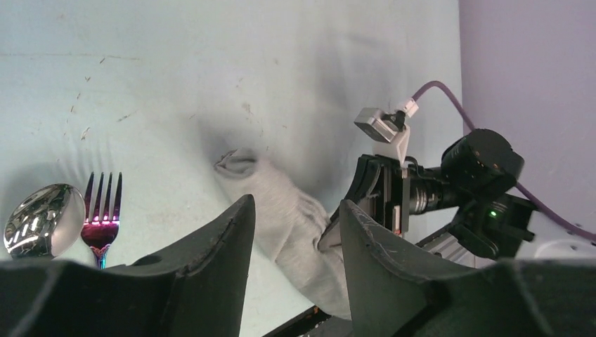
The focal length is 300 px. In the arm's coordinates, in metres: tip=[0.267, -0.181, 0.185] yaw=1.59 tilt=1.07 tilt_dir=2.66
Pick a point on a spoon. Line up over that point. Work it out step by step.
Spoon: pixel (44, 226)
Where the gripper would land: (173, 189)
Offset right in the image: about -0.093 m
Offset up in the image: about -0.019 m
Image right, in the arm's axes = (cos(yaw), sin(yaw)) = (cos(1.59), sin(1.59)) = (-0.019, 1.000)
Image up, in the arm's axes = (-sin(yaw), cos(yaw)) = (-1.000, -0.019)
Move = offset right * image right + offset up * image up = -0.093 * (-0.019, 1.000) + (-0.019) * (-1.000, -0.019) = (0.021, -0.093) m
Goal = tip + move = (0.267, -0.181) + (0.021, -0.093) = (0.288, -0.274) m
Distance to move = sqrt(0.021^2 + (-0.093)^2) = 0.095 m
Lined up before the move (within 0.02 m)? 0.095 >= 0.02, so no
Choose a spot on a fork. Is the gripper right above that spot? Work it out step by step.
Fork: pixel (100, 228)
Where the gripper would land: (173, 189)
Offset right in the image: about -0.060 m
Offset up in the image: about -0.028 m
Image right, in the arm's axes = (cos(yaw), sin(yaw)) = (cos(1.59), sin(1.59)) = (-0.019, 1.000)
Image up, in the arm's axes = (-sin(yaw), cos(yaw)) = (-1.000, -0.019)
Move = offset right * image right + offset up * image up = -0.060 * (-0.019, 1.000) + (-0.028) * (-1.000, -0.019) = (0.029, -0.059) m
Goal = tip + move = (0.267, -0.181) + (0.029, -0.059) = (0.296, -0.240) m
Distance to move = sqrt(0.029^2 + (-0.059)^2) = 0.066 m
Lined up (within 0.02 m)? 0.066 >= 0.02, so no
